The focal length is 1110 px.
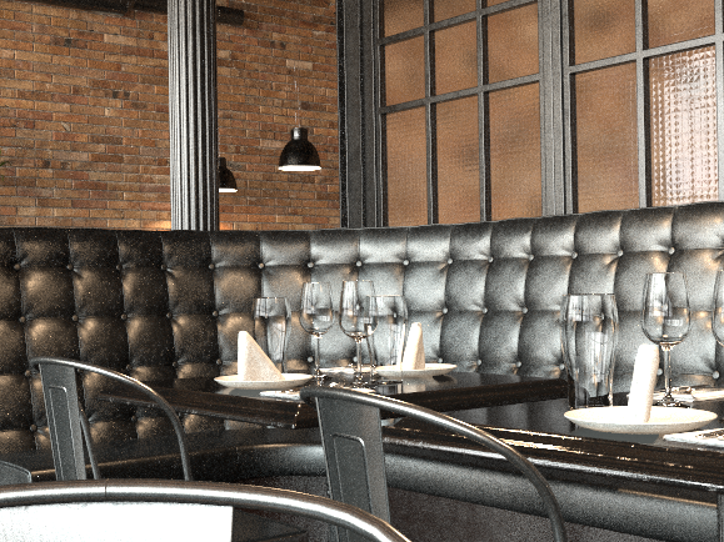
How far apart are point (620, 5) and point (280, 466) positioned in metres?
1.96

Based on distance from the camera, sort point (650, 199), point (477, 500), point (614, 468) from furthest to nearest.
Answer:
point (650, 199), point (477, 500), point (614, 468)

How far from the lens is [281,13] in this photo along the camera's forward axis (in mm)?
9686

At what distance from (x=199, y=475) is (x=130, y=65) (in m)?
6.03

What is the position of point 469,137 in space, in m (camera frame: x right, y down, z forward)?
(0.43, -0.53, 4.46)

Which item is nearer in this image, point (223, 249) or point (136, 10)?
point (223, 249)

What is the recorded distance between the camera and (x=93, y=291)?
3714 mm

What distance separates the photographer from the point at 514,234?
3.64 metres

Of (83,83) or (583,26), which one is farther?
(83,83)

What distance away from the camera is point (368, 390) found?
2398 millimetres

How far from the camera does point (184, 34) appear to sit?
452 centimetres

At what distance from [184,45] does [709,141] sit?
2128 millimetres

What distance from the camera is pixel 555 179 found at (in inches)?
160

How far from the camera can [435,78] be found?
4609 millimetres

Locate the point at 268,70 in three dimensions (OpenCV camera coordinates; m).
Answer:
(-0.81, -1.73, 9.58)

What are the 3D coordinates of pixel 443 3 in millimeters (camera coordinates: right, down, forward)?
(335, -1104, 4572)

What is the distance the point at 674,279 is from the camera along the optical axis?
197 centimetres

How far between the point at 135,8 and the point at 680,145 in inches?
232

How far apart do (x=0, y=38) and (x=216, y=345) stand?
5.10 metres

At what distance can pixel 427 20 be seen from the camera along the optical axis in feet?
15.2

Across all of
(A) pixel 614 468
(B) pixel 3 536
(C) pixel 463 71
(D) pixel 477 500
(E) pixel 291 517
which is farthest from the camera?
(C) pixel 463 71

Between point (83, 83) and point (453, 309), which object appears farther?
point (83, 83)

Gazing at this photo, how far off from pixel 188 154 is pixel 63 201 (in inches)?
164
